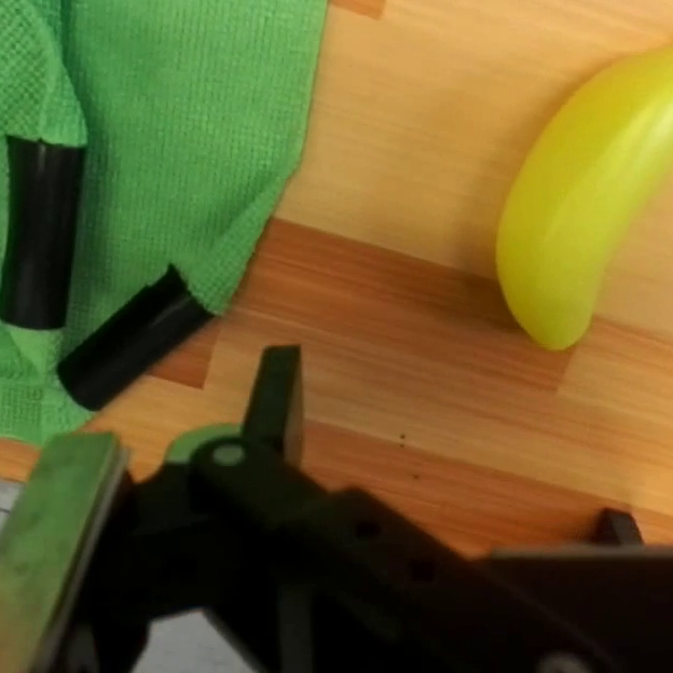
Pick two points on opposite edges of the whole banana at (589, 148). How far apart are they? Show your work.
Real size ≈ 3.2 cm
Endpoints: (549, 121), (656, 193)
Size in pixels = √((656 − 549)² + (193 − 121)²) = 129 px
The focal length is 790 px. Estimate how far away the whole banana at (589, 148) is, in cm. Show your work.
Distance from the camera = focal length × real size / size in pixels = 790 × 3.2 / 129 = 19.6 cm
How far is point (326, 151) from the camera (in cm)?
22.3
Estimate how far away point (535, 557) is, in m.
0.10
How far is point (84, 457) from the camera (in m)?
0.11
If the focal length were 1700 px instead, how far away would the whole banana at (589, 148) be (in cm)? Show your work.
Distance from the camera = focal length × real size / size in pixels = 1700 × 3.2 / 129 = 42.2 cm
